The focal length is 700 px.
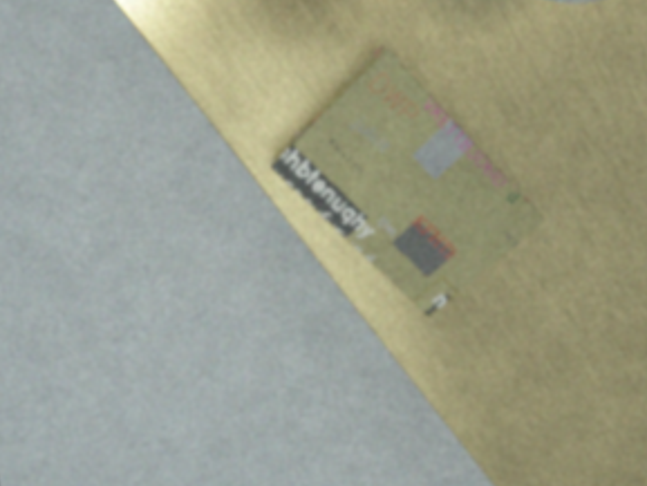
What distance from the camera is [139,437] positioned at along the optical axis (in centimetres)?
140.3

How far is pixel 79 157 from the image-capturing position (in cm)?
117.9

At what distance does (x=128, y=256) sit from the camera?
1.251m

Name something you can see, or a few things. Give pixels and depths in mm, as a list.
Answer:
- box [406,184]: 440 mm

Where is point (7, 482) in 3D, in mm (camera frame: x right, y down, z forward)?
(-673, 511, 1435)

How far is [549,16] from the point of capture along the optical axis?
42.9cm

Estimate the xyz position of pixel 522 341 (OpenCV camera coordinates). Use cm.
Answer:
(14.5, 7.2, 51.3)

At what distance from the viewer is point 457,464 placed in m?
1.458

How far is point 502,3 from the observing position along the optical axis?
1.394ft

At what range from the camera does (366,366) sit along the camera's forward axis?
1.358 m

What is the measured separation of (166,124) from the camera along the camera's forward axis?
3.821 feet
